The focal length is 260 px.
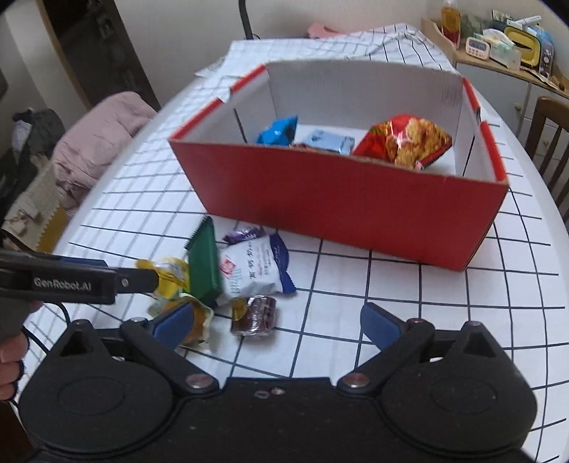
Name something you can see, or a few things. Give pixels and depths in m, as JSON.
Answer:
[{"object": "white pack", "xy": [254, 268], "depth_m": 0.231}, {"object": "blue bag", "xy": [279, 131], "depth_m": 0.280}, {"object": "pale blue pack", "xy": [325, 141], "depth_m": 0.294}, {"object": "small purple wrapper", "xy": [245, 234], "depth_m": 0.253}, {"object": "red box", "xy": [341, 210], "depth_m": 0.204}, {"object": "brown sweet", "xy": [254, 315], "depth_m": 0.195}]

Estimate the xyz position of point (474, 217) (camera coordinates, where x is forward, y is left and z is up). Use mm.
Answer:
(144, -132, 17)

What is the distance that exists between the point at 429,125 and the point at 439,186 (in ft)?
0.476

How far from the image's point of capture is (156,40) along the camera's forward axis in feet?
2.804

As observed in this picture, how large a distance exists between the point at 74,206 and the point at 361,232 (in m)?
1.233

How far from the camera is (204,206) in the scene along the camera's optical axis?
11.75 inches

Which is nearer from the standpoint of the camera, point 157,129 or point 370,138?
point 370,138

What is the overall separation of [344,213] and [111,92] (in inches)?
148.85

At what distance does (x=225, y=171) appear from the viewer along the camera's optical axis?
0.730ft

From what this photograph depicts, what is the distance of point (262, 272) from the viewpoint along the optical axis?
0.228 m

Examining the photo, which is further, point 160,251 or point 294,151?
point 160,251

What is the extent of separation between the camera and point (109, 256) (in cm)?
30.5

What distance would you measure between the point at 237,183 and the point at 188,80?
3.756 ft

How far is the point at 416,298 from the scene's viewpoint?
199mm

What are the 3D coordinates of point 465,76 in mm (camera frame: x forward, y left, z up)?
(500, -528, 472)

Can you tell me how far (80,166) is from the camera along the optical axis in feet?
2.635

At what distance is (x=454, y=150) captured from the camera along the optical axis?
288 millimetres
